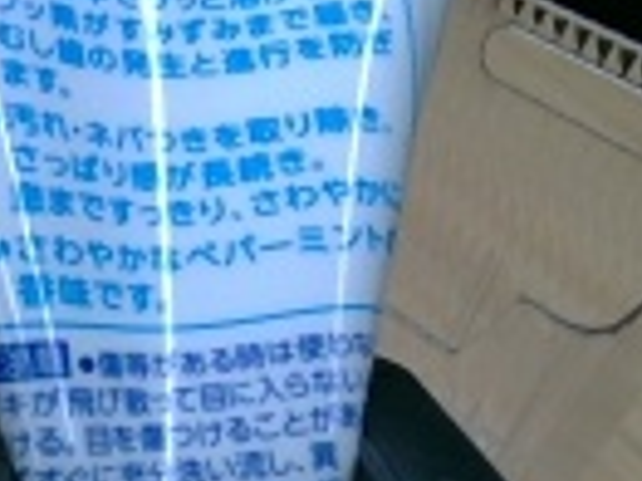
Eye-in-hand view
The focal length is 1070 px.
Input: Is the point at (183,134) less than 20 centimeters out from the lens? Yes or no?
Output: Yes.
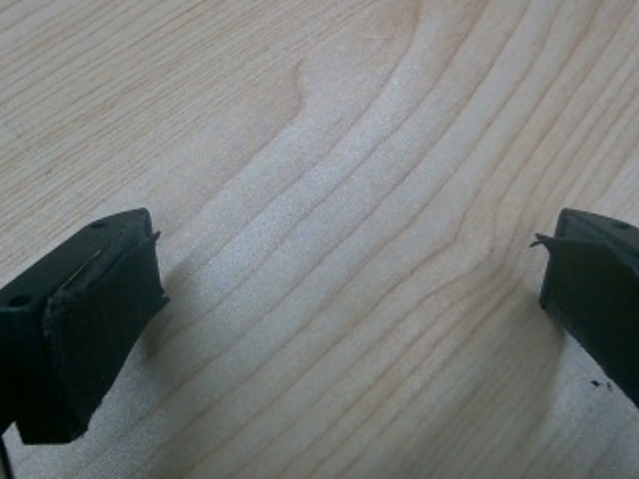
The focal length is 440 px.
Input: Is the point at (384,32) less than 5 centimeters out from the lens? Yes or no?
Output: No.
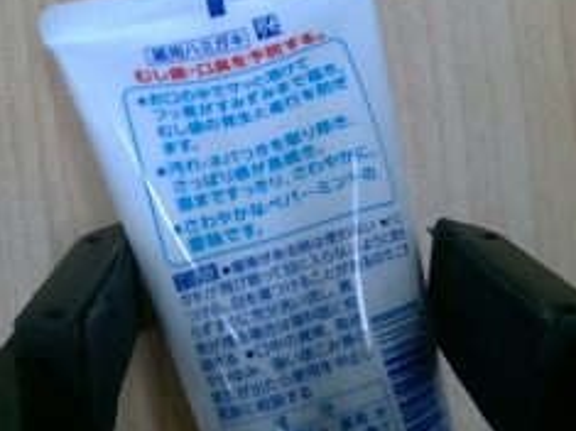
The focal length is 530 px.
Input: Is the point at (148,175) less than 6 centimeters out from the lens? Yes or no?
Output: No.
